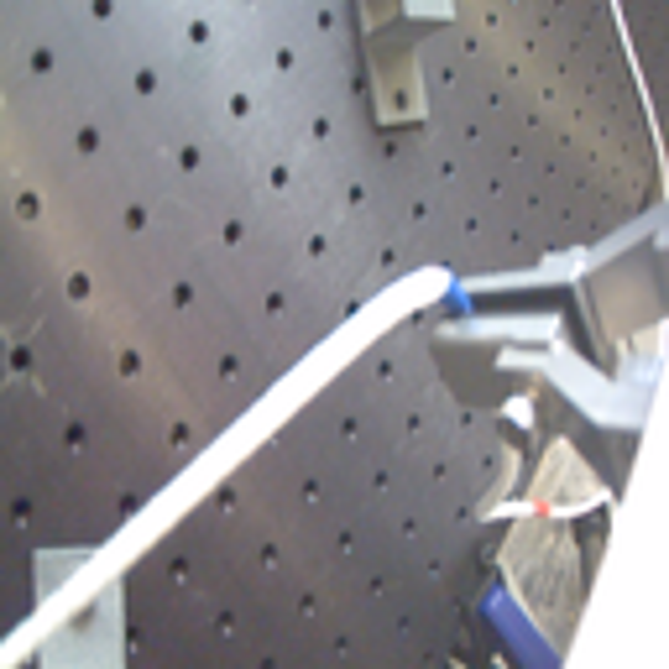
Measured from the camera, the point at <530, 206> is 28.6 cm away.
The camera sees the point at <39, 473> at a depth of 14.7 cm.
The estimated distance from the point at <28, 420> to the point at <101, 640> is 5.7 cm.
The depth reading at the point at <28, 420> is 14.5 cm.
